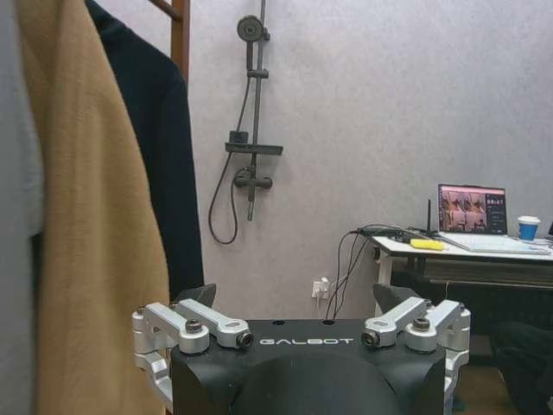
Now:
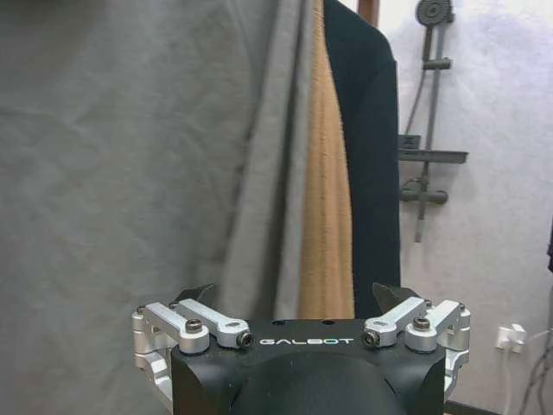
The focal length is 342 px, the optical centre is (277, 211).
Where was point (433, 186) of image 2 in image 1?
[260, 173]
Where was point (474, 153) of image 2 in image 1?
[289, 147]
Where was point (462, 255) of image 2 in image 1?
[285, 229]
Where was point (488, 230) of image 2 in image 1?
[302, 208]
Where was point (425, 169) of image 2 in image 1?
[253, 160]
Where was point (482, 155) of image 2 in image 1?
[295, 149]
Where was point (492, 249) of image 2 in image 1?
[305, 222]
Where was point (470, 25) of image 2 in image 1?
[282, 45]
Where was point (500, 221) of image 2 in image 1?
[310, 200]
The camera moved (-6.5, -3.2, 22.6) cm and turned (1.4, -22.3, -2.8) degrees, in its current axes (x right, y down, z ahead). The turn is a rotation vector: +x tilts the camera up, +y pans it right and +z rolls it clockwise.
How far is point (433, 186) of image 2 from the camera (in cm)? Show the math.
Match in image 1: (260, 173)
Lens distortion: small
With the camera's turn undone = (260, 173) rotated by (-1.4, 22.3, 2.8) degrees = (399, 182)
Parallax in x = 399 − 433 = -34 px
Pixels from centre = 399 − 277 = 122 px
Depth = (focal length × move right − pixels from centre × move ahead) ÷ parallax = (342 × (-6.5) − 122 × 22.6) ÷ (-34) = (-2223 − 2757.2) ÷ (-34) = -4980.2 ÷ (-34) = 146.5 cm
